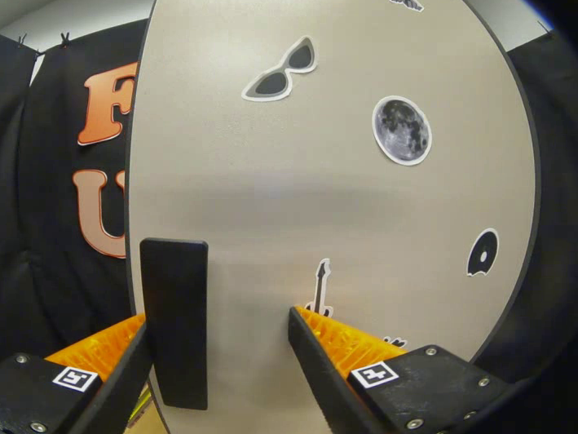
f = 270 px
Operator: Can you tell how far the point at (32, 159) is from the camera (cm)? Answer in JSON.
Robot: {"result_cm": 57.3}
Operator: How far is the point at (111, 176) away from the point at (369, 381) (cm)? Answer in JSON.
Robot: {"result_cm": 76.5}
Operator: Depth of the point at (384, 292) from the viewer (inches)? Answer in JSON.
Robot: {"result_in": 6.7}
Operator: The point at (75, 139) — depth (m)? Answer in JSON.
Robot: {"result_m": 0.586}
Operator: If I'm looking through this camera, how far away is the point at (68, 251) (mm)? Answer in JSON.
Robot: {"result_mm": 616}
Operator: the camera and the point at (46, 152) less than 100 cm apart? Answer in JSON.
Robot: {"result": true}
